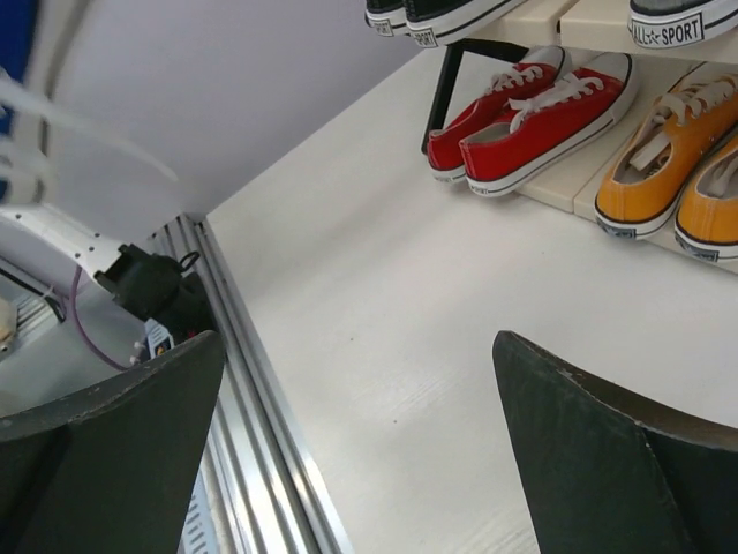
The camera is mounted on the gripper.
The aluminium rail at column 266, row 428 sits 52.9 centimeters from the camera.
The point at column 338, row 172 sits 76.2 centimeters from the camera.
The point at column 578, row 221 sits 50.8 centimeters from the camera.
The point at column 234, row 149 sits 87.6 centimeters from the camera.
